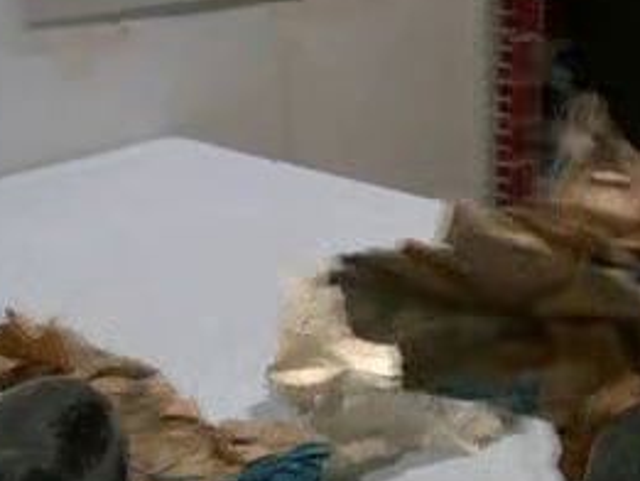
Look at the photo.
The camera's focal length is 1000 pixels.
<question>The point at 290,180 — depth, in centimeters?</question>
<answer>80.2 centimeters</answer>
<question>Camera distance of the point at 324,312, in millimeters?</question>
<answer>383 millimeters</answer>
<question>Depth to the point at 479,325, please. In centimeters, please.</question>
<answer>18.3 centimeters</answer>
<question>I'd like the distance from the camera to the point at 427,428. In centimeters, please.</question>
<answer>35.9 centimeters</answer>
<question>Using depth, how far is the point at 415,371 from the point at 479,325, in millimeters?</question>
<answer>15 millimeters</answer>
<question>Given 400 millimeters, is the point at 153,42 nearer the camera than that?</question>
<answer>no</answer>
